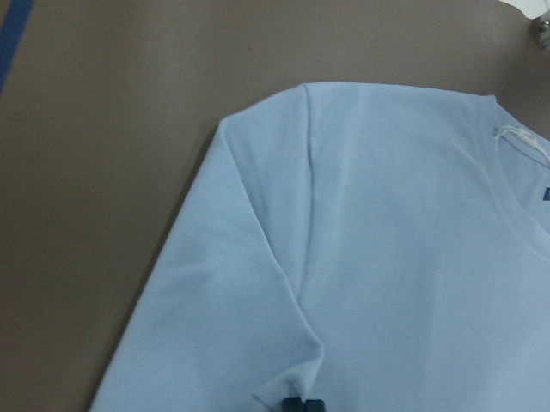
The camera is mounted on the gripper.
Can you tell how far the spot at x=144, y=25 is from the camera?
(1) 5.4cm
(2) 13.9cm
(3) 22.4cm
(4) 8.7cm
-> 3
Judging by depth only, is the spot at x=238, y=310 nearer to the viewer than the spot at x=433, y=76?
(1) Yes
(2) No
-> 1
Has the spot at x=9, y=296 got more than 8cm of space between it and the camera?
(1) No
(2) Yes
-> 2
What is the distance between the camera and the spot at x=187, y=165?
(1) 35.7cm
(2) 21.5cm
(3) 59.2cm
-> 2
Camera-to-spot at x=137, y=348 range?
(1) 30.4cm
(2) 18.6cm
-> 2
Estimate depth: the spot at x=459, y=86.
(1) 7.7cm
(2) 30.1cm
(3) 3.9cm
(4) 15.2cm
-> 2
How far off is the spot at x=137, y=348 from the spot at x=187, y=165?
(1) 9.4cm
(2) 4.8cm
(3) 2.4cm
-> 1
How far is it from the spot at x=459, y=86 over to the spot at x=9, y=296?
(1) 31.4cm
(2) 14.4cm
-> 1
